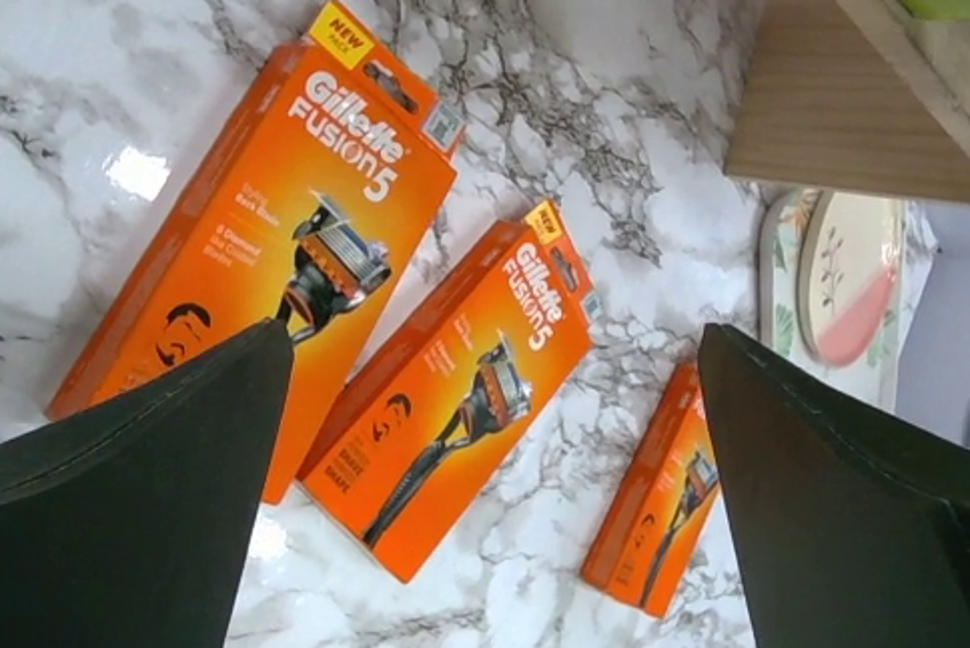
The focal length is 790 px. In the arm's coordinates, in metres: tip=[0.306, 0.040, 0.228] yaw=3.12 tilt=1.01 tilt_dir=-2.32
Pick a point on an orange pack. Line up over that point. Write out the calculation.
Orange pack: at (301, 219)
Where the gripper would land: (99, 216)
Error right in the picture ≈ 0.071 m
Error up in the picture ≈ -0.007 m
Picture right, in the arm's axes = (cos(yaw), sin(yaw)) = (cos(3.12), sin(3.12)) = (-1.000, 0.022)
Picture up, in the arm's axes = (-sin(yaw), cos(yaw)) = (-0.022, -1.000)
Move = error right × picture right + error up × picture up = 0.071 × (-1.000, 0.022) + (-0.007) × (-0.022, -1.000) = (-0.071, 0.009) m
New position = tip + move = (0.306, 0.040) + (-0.071, 0.009) = (0.235, 0.049) m
Length of the move = √((-0.071)² + 0.009²) = 0.072 m
Lined up already (within 0.02 m)? 0.072 ≥ 0.02, so no
